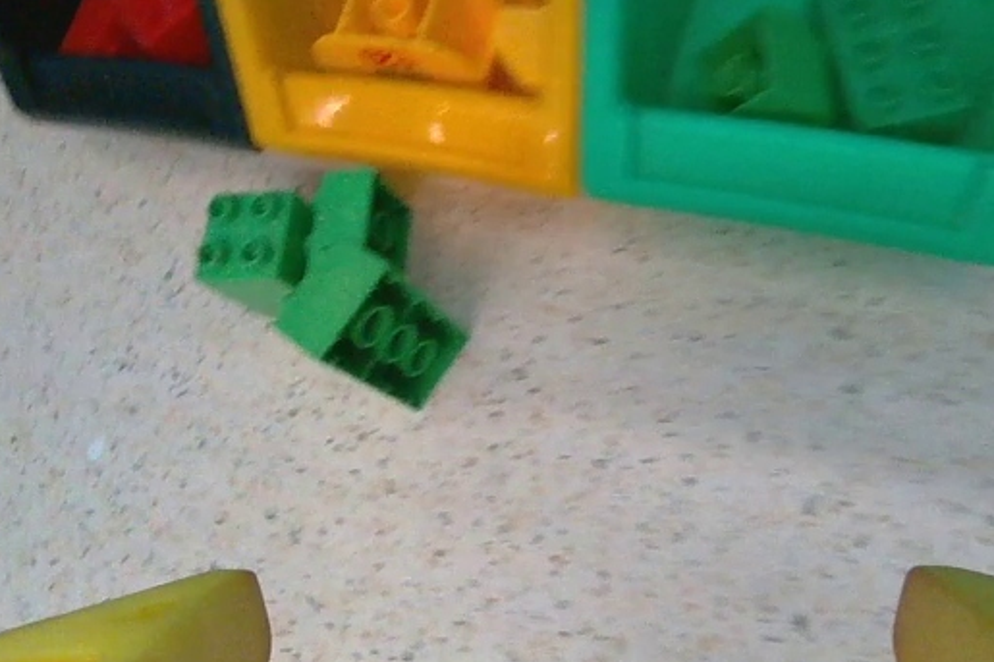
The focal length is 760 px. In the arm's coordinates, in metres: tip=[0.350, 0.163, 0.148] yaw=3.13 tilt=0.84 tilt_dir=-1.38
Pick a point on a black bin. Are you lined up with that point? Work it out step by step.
Black bin: pixel (83, 89)
Going straight down, the gripper lands at: (684, 610)
Error right in the image ≈ -0.212 m
Error up in the image ≈ 0.187 m
Image right, in the arm's axes = (cos(yaw), sin(yaw)) = (cos(3.13), sin(3.13)) = (-1.000, 0.012)
Image up, in the arm's axes = (-sin(yaw), cos(yaw)) = (-0.012, -1.000)
Move = error right × image right + error up × image up = -0.212 × (-1.000, 0.012) + 0.187 × (-0.012, -1.000) = (0.210, -0.190) m
New position = tip + move = (0.350, 0.163) + (0.210, -0.190) = (0.560, -0.027) m
Length of the move = √(0.210² + (-0.190)²) = 0.283 m
Lined up (within 0.02 m)? 0.283 ≥ 0.02, so no
